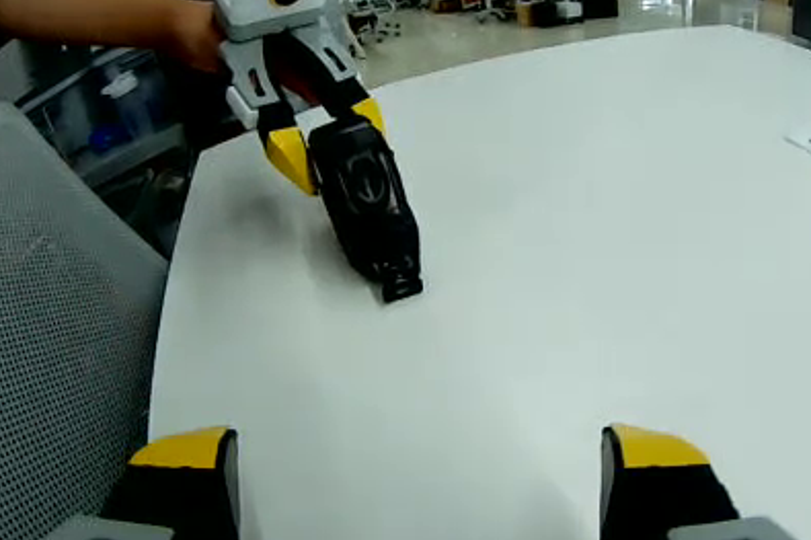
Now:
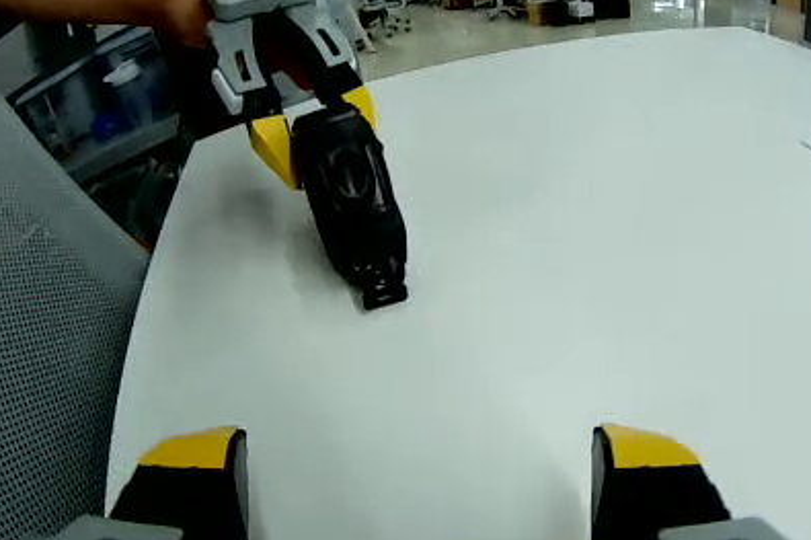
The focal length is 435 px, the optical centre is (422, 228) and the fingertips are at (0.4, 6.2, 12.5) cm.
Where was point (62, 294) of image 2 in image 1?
[85, 301]
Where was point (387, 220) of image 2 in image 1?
[400, 221]
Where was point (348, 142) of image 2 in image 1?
[363, 151]
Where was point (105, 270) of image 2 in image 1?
[126, 276]
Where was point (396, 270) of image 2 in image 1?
[412, 266]
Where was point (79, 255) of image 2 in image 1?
[99, 263]
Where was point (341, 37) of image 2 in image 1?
[345, 53]
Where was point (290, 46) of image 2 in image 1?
[297, 63]
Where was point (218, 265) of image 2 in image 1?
[225, 269]
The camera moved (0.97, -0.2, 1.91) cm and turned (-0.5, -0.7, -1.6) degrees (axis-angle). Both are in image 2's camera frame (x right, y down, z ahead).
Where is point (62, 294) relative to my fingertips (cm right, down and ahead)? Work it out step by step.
In image 1: (85, 301)
Lens distortion: too large to triangulate
Estimated depth ≈ 20.4 cm
Right of the camera ≈ -22.9 cm
Down from the camera ≈ 4.2 cm
From the fingertips = (right, down, depth) - fingertips = (-22.9, 4.2, 20.4) - (0.4, 6.2, 12.5) = (-23.3, -2.0, 7.9) cm
Between the fingers? no
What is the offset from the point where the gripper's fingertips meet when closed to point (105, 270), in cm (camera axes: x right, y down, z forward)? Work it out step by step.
In image 1: (126, 276)
Lens distortion: too large to triangulate
Estimated depth ≈ 25.3 cm
Right of the camera ≈ -22.9 cm
Down from the camera ≈ 3.0 cm
From the fingertips = (right, down, depth) - fingertips = (-22.9, 3.0, 25.3) - (0.4, 6.2, 12.5) = (-23.3, -3.2, 12.8) cm
Between the fingers? no
